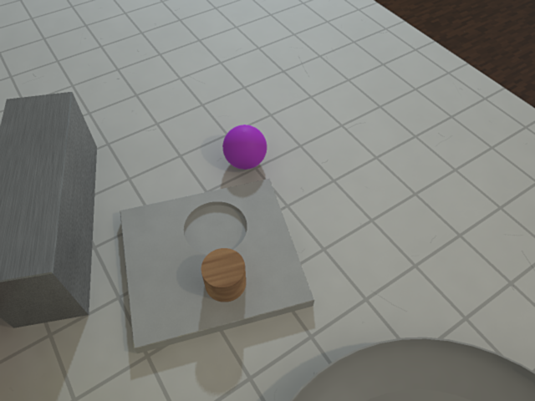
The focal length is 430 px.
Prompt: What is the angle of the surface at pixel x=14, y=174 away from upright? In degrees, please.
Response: 90

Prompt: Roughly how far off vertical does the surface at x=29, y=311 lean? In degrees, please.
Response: 0

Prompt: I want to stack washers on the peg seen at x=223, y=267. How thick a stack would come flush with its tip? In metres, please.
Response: 0.025

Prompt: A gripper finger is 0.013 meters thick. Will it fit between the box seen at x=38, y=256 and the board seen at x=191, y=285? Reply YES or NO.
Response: YES

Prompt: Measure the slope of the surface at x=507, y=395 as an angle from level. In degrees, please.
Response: 28

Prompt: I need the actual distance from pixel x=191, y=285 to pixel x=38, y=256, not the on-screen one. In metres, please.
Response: 0.103

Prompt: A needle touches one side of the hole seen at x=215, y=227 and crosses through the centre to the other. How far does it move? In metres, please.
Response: 0.051

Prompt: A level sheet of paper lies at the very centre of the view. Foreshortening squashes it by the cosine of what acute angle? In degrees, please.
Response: 36

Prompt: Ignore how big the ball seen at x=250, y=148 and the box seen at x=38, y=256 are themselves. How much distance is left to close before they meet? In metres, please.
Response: 0.116

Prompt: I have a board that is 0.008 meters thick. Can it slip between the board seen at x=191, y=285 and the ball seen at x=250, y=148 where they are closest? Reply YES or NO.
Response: YES

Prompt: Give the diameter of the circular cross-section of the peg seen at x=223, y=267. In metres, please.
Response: 0.030

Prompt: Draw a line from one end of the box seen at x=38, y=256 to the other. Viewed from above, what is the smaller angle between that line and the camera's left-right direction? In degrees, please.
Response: 79

